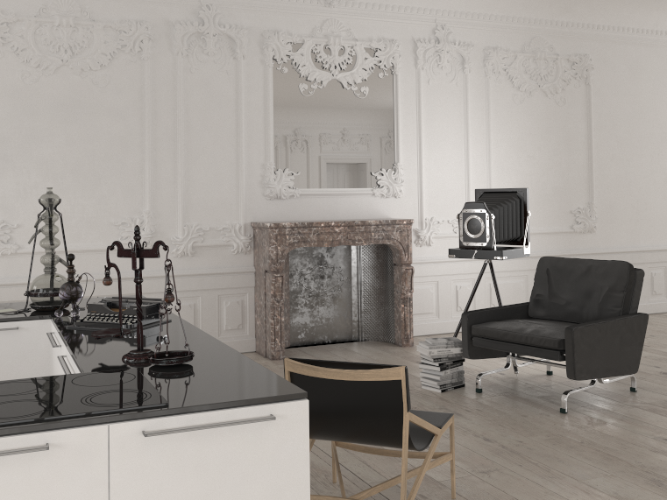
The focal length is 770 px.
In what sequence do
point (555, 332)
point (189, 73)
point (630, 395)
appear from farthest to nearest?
point (189, 73), point (630, 395), point (555, 332)

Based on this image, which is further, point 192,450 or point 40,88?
point 40,88

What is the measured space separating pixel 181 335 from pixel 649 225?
7.69 meters

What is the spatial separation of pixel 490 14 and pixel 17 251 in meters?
5.47

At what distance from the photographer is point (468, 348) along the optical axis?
590 centimetres

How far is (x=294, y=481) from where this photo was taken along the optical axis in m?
2.33

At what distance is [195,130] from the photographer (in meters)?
7.15

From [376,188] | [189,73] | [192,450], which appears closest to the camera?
[192,450]

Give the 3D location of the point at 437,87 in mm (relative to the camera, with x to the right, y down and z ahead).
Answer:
(1119, -1747, 8211)

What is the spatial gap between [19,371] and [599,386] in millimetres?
4194

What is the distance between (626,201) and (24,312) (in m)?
7.43

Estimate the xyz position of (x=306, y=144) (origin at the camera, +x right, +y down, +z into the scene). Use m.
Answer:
(-0.27, -1.04, 7.62)

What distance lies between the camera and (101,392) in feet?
7.63

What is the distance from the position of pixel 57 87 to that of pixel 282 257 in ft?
8.21

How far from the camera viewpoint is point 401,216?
319 inches

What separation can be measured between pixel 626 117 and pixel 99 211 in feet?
20.5

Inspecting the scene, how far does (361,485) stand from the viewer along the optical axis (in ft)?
13.3

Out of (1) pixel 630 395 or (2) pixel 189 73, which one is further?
(2) pixel 189 73

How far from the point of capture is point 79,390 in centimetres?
236

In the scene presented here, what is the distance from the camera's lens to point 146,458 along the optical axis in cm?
214

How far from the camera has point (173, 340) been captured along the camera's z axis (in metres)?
3.21

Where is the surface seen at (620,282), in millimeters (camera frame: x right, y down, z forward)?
(2095, 230, 5772)

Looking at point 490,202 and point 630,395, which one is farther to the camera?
point 490,202
